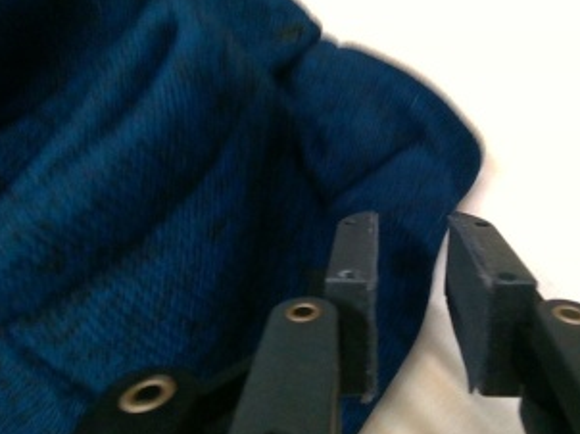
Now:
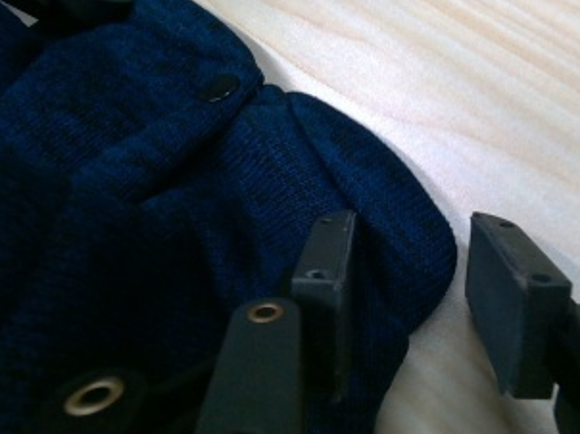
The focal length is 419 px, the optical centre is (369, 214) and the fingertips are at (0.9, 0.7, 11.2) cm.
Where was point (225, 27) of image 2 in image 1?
out of view
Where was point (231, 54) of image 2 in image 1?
[294, 11]
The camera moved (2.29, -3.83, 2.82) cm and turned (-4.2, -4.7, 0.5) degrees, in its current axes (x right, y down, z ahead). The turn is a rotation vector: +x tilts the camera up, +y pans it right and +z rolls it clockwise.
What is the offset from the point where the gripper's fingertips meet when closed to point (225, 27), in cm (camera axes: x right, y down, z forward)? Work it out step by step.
In image 1: out of view, so can't triangulate
Depth by eye ≈ 13.5 cm
Right of the camera = (x - centre x) · depth / focal length = (225 - 369) · 13.5 / 419 = -4.6 cm
Down from the camera = (y - centre y) · depth / focal length = (27 - 214) · 13.5 / 419 = -6.0 cm
Offset = (right, down, depth) - fingertips = (-4.6, -6.0, 13.5) - (0.9, 0.7, 11.2) = (-5.5, -6.7, 2.3) cm
Between the fingers? no
